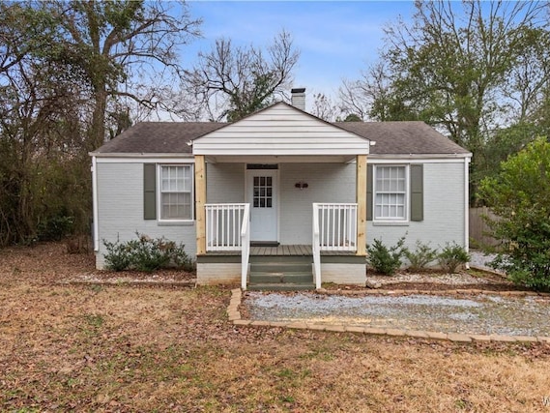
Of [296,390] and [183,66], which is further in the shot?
[183,66]

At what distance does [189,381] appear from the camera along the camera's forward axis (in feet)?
11.2

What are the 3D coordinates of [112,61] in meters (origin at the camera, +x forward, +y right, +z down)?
(13.37, -5.74, -5.13)

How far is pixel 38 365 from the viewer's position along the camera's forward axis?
3.83 m

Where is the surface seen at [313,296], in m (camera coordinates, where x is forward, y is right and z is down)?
(6.71, 0.69, 1.60)

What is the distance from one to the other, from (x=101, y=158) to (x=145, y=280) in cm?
331

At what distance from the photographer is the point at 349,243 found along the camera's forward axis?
780 cm

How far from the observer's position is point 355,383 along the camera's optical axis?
333cm

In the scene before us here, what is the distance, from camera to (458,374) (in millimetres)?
3473

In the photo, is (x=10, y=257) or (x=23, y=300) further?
(x=10, y=257)

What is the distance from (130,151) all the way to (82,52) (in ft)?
15.0

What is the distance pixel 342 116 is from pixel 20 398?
22.2 metres

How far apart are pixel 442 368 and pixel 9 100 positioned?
12236mm

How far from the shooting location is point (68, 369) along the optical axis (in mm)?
3703

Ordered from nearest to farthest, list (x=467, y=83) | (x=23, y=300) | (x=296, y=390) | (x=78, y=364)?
(x=296, y=390) < (x=78, y=364) < (x=23, y=300) < (x=467, y=83)

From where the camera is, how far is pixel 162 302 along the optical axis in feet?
20.7

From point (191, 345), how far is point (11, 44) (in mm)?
10737

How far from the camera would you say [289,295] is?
6815 millimetres

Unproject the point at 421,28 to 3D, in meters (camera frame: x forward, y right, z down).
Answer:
(19.26, 7.52, -9.10)

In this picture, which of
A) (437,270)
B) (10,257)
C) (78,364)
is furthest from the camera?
(10,257)

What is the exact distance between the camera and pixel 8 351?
4.18 m

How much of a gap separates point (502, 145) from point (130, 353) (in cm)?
1729
